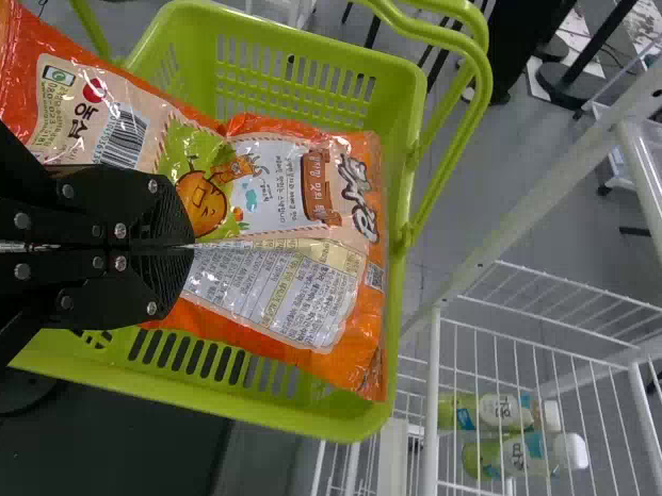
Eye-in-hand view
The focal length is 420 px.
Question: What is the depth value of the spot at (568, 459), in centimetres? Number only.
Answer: 47.5

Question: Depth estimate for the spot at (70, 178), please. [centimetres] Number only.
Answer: 11.5

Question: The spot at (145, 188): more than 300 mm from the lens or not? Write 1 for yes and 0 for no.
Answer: 0

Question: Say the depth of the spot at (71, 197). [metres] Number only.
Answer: 0.116

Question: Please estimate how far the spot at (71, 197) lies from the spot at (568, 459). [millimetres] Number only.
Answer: 558

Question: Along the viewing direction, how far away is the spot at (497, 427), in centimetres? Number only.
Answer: 55.1

